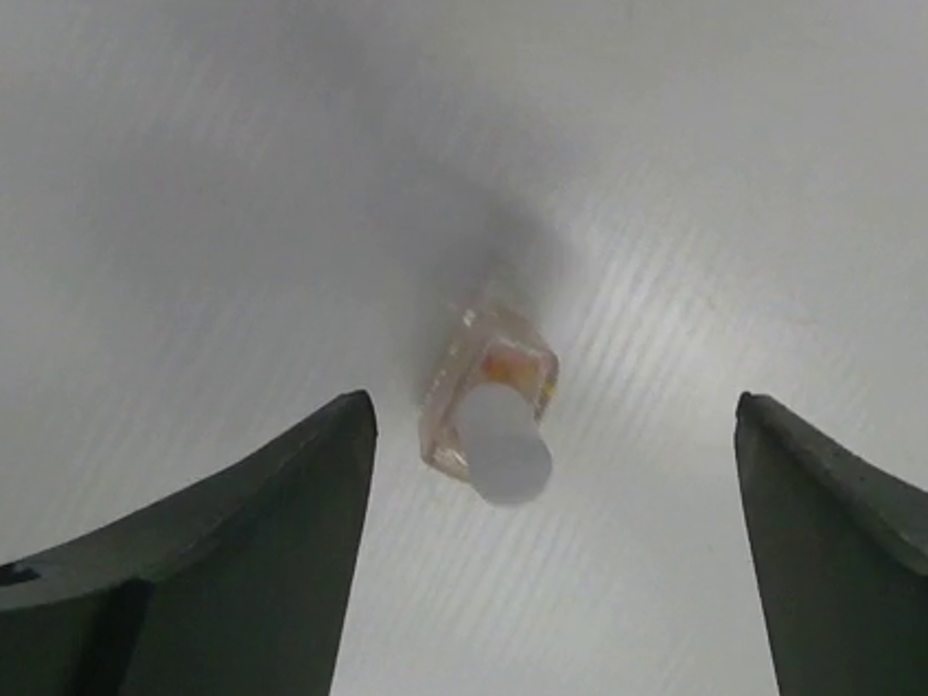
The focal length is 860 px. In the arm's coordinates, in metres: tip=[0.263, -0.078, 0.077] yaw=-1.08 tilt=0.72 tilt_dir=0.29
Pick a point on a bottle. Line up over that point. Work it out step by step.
Bottle: at (497, 377)
Where the gripper would land: (509, 329)
Gap right in the picture ≈ -0.004 m
Gap up in the picture ≈ -0.008 m
Picture right, in the arm's axes = (cos(yaw), sin(yaw)) = (cos(-1.08), sin(-1.08)) = (0.471, -0.882)
Picture up, in the arm's axes = (-sin(yaw), cos(yaw)) = (0.882, 0.471)
Move = gap right × picture right + gap up × picture up = -0.004 × (0.471, -0.882) + (-0.008) × (0.882, 0.471) = (-0.009, 0.000) m
Target = tip + move = (0.263, -0.078) + (-0.009, 0.000) = (0.254, -0.078) m
Distance to move = √((-0.009)² + 0.000²) = 0.009 m
Lined up before moving (within 0.02 m)? 0.009 < 0.02, so yes
